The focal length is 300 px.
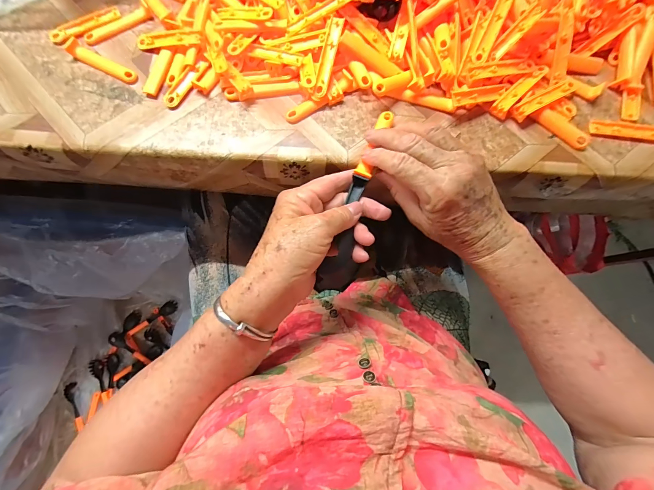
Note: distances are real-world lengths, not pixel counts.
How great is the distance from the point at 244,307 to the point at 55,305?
711mm

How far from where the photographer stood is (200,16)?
12.25 inches

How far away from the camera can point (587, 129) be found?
31.7cm

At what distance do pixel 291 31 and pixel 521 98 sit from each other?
24.3 cm

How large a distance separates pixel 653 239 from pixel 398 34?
5.133 ft

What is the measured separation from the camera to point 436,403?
8.01 inches

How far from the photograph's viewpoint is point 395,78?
1.000 ft

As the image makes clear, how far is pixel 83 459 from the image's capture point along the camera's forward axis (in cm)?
21.6

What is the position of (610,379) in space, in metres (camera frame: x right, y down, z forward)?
(0.221, 0.105, 0.242)

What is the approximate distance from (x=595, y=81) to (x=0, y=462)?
4.122 feet

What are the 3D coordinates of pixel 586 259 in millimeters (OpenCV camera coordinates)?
(775, 42, 923)

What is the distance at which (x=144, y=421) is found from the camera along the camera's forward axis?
0.21 meters

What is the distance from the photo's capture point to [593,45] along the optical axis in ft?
1.07

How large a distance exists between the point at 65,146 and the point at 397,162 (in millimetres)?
319

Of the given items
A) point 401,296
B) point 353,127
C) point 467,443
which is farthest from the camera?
point 401,296

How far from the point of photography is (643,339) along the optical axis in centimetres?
113.5

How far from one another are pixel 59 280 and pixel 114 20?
1.666 ft

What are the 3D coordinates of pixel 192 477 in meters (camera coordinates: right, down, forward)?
(-0.075, 0.129, 0.166)

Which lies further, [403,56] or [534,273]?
[403,56]

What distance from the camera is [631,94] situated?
12.77 inches

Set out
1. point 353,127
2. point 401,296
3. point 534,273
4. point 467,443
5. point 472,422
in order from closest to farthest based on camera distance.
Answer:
point 467,443, point 472,422, point 534,273, point 353,127, point 401,296

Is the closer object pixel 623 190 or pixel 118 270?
pixel 623 190
